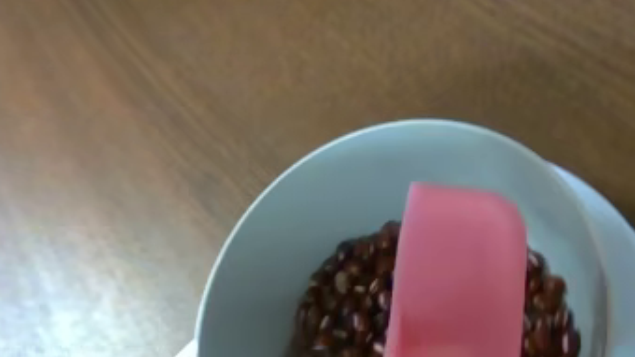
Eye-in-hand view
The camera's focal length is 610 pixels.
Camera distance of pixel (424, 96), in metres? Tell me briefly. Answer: Maybe 0.301 m.
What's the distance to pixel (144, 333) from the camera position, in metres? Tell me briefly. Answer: Maybe 0.310 m.
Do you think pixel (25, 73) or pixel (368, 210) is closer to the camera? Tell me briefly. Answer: That would be pixel (368, 210).
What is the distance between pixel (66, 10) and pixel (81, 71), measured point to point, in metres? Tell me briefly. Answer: Straight line: 0.081 m.
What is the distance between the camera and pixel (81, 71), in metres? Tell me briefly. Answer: Pixel (81, 71) sits about 0.447 m away.
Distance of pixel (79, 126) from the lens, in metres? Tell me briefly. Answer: Estimated at 0.418 m.
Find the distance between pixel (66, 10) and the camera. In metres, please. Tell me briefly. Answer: 0.498 m, roughly.
